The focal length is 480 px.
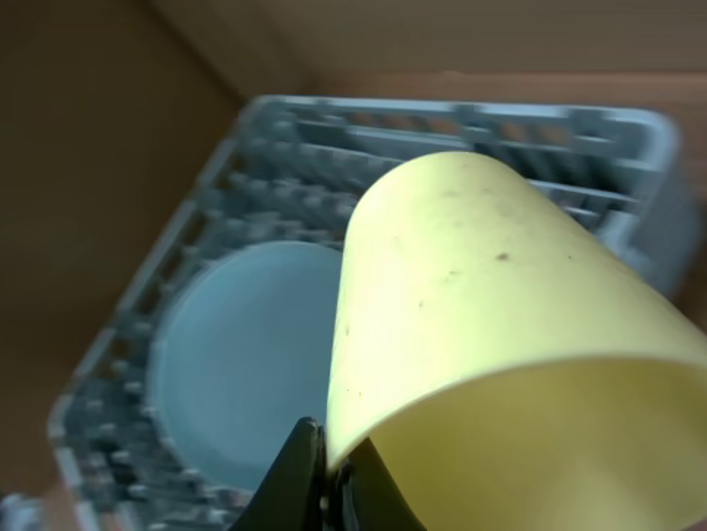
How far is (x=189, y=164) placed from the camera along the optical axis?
2.391 feet

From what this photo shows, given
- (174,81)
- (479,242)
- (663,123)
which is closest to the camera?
(479,242)

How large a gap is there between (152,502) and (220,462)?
10.01 inches

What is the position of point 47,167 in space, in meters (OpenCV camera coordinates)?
(-0.403, -0.129, 0.605)

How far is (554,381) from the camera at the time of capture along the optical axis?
13.1cm

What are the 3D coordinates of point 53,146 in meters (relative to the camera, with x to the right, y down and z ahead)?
(-0.395, -0.156, 0.604)

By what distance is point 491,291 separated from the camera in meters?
0.079

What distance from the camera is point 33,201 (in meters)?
0.603

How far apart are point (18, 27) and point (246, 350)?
0.533 m

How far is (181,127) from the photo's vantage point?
70.9cm

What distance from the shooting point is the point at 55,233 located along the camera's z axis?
0.628 m

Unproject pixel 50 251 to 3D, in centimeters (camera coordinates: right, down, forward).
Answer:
(-41.4, -1.9, 62.9)

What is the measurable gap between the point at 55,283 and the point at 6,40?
1.021 feet

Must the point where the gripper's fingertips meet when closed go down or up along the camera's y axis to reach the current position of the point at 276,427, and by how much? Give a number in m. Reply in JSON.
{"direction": "down", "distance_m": 0.076}

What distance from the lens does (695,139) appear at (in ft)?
1.215

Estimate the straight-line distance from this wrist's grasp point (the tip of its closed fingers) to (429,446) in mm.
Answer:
40

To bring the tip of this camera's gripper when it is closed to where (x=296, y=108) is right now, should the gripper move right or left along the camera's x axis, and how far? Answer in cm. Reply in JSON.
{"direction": "left", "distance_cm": 6.1}

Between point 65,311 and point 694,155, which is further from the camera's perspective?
point 65,311

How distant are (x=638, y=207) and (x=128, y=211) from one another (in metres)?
0.643

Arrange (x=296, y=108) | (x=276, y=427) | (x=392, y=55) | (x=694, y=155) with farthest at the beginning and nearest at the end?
(x=392, y=55), (x=296, y=108), (x=694, y=155), (x=276, y=427)

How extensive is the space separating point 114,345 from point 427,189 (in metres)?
0.585

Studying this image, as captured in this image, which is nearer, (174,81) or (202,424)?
(202,424)

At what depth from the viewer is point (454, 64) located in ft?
1.826

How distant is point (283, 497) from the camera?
2.44 inches

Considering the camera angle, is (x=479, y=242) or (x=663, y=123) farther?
(x=663, y=123)

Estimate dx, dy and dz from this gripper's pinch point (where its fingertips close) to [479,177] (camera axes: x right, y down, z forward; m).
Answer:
(0.035, -0.055, 0.020)

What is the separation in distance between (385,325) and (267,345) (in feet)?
0.831
